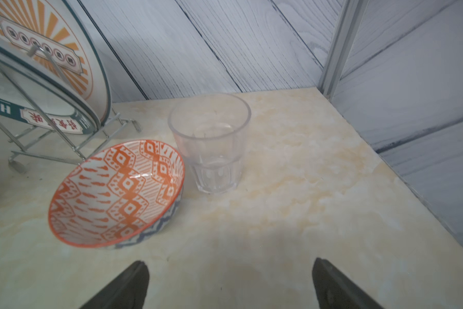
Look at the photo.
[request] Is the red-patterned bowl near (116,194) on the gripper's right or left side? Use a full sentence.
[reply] Relative to the gripper, the red-patterned bowl near (116,194) is on the left.
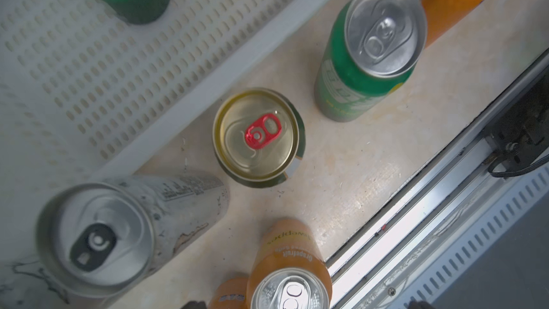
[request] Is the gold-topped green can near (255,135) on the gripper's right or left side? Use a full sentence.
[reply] Relative to the gripper, the gold-topped green can near (255,135) is on the left.
